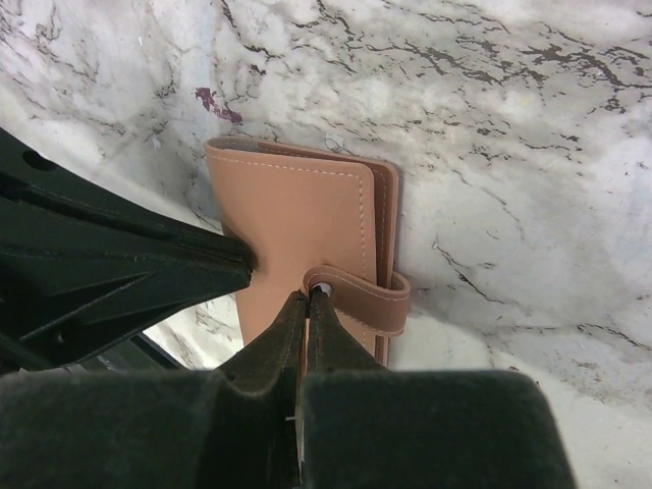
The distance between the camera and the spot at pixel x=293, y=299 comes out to 0.13 meters.
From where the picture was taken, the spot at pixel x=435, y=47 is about 0.11 meters away.
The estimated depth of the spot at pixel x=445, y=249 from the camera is 0.13 meters.
